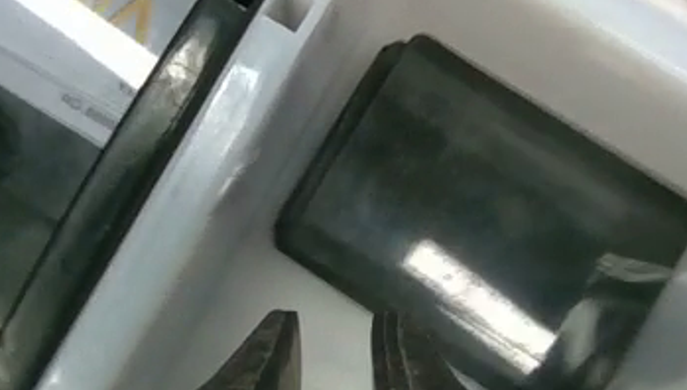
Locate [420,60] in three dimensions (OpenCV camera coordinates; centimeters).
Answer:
(1.9, -3.3, 21.2)

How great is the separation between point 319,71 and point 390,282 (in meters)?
0.06

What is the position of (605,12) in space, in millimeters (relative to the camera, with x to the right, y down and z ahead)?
(48, -33, 155)

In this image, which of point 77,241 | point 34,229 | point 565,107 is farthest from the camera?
point 34,229

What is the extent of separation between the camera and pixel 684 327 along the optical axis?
0.620ft

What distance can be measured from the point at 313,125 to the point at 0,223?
0.09 meters

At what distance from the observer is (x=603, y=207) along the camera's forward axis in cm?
21.1

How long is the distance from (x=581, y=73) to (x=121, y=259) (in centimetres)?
10.1

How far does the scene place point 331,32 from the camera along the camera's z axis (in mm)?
168

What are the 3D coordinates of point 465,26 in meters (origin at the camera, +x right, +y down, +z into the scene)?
(0.027, -0.037, 0.191)

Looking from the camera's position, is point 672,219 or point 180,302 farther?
point 672,219

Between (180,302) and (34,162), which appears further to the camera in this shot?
(34,162)

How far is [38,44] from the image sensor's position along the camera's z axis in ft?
0.73

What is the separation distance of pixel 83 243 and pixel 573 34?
0.326 feet

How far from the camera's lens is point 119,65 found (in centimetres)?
22.2

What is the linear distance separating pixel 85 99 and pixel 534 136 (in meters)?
0.12

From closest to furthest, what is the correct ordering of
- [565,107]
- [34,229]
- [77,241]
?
[77,241] → [565,107] → [34,229]

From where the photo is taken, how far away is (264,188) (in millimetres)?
193

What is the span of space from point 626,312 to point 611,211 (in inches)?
1.00

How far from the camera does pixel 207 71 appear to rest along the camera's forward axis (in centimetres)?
15.3

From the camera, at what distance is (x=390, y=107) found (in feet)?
0.70

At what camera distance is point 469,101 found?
212mm
